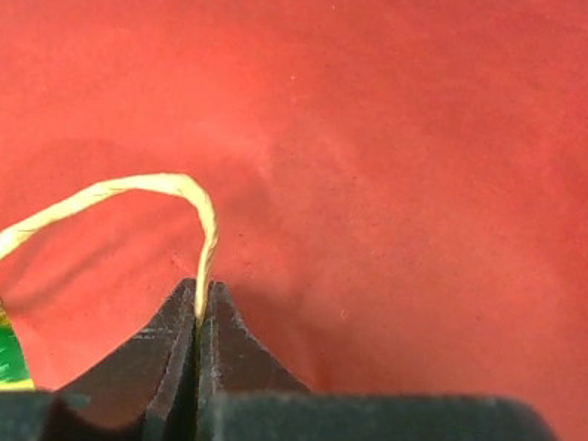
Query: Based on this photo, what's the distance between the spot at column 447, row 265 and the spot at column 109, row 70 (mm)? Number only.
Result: 134
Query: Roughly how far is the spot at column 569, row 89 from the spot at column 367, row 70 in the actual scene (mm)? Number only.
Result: 66
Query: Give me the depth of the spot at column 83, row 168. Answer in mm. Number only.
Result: 188
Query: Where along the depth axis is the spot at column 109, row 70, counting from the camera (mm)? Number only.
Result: 203
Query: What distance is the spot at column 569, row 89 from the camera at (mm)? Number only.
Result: 200
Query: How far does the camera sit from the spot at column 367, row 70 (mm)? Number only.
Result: 202
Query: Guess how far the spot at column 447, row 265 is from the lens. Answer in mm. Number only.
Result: 179
